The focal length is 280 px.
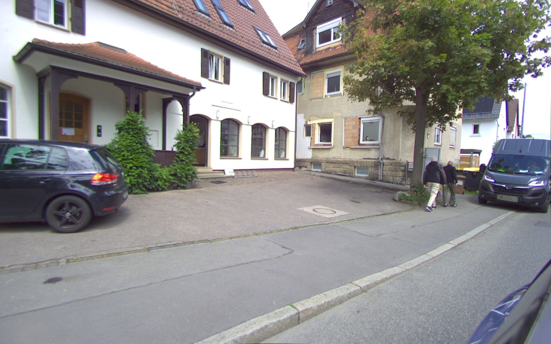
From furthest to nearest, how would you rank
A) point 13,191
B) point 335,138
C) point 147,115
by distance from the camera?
1. point 335,138
2. point 147,115
3. point 13,191

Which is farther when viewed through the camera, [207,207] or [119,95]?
[119,95]

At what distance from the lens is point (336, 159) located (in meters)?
18.8

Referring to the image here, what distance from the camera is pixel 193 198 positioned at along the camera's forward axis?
26.6 ft

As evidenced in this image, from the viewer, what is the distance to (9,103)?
24.6ft

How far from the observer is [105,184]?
500 cm

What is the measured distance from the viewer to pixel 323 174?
17557 mm

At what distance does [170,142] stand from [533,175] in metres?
13.3

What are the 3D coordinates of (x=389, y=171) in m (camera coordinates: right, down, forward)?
(6.76, 0.17, 16.34)

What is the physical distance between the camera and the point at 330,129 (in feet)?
70.7

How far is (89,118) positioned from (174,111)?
2917 millimetres

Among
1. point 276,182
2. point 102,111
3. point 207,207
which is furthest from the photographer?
point 276,182

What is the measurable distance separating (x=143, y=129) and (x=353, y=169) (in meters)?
12.6

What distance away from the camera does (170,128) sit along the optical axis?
35.7 ft

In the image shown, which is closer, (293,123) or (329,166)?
(293,123)

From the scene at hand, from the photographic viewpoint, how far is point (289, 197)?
9.46 metres

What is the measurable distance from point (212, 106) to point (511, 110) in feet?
148

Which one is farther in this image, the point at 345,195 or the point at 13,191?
the point at 345,195

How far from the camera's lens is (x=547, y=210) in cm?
1008

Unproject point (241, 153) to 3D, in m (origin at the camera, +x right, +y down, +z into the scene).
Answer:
(-1.51, -0.72, 13.95)

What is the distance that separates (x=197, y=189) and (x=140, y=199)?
2137 millimetres

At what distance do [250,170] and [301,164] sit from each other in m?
7.23

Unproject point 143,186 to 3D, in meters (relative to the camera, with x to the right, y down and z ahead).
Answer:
(-3.74, 0.51, 8.33)
